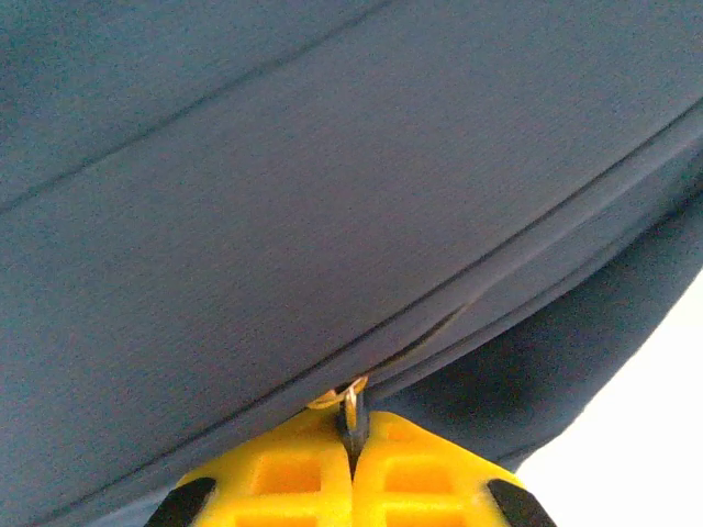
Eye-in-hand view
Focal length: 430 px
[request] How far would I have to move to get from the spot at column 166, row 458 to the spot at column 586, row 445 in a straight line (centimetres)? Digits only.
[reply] 20.0
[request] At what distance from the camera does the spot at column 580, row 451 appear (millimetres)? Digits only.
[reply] 214
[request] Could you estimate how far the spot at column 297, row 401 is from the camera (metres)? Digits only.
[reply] 0.102
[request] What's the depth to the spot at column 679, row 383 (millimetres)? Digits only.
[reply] 211
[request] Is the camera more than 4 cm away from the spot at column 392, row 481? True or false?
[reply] true
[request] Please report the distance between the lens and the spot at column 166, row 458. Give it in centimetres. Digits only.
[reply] 10.0
